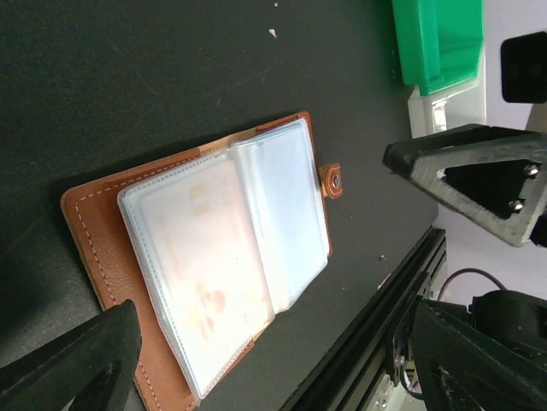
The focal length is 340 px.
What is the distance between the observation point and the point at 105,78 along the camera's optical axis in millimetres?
115

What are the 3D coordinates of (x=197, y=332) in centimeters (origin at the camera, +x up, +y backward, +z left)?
(-5.1, -13.8, 3.2)

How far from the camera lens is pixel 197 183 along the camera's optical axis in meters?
0.138

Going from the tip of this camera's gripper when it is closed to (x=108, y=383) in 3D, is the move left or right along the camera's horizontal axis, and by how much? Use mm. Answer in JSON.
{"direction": "left", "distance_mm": 41}

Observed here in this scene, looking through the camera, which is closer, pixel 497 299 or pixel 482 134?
pixel 482 134

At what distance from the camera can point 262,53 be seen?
18.6cm

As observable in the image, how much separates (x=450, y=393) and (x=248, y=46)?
0.560ft

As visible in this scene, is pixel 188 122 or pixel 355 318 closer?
pixel 188 122

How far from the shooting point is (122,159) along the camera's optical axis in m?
0.121

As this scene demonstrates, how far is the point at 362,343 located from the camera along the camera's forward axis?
0.323 meters

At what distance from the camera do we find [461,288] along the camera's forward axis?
70.2 cm

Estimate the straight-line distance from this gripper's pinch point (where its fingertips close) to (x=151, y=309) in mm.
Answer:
55

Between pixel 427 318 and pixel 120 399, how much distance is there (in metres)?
0.081

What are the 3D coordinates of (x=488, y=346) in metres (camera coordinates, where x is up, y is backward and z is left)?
(-0.028, -0.068, -0.044)

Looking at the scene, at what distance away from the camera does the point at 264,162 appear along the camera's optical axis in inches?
6.67

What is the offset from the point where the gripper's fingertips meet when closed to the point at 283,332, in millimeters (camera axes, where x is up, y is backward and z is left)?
(-43, -112, -5)

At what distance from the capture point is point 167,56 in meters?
0.135

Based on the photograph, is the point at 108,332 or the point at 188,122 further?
the point at 188,122

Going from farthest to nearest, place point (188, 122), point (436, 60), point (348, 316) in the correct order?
point (436, 60)
point (348, 316)
point (188, 122)

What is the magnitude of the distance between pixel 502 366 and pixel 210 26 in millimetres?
163

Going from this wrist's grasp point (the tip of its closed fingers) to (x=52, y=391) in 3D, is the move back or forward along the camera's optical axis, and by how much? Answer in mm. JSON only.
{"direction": "back", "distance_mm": 35}

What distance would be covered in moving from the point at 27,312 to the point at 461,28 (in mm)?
580

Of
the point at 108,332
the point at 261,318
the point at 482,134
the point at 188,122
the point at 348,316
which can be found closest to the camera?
the point at 108,332

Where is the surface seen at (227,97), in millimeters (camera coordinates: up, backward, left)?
(54, -164, 23)

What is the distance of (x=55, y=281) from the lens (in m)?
0.103

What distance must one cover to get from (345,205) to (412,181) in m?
0.081
